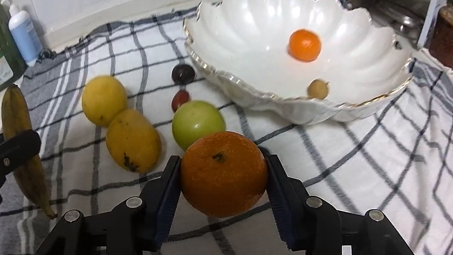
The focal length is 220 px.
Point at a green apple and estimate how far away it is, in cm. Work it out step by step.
Location: (197, 119)
Edges: (172, 132), (218, 110)
Apparent size = √((218 − 172)² + (132 − 110)²) = 51 px
Physical size ≈ 4.4 cm
Distance from the camera = focal length × physical size ÷ apparent size = 220 × 4.4 ÷ 51 = 19.0 cm
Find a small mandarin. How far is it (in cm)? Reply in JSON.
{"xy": [303, 42], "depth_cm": 26.4}
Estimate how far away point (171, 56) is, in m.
0.324
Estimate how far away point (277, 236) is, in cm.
13.9
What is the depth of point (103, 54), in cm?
35.0
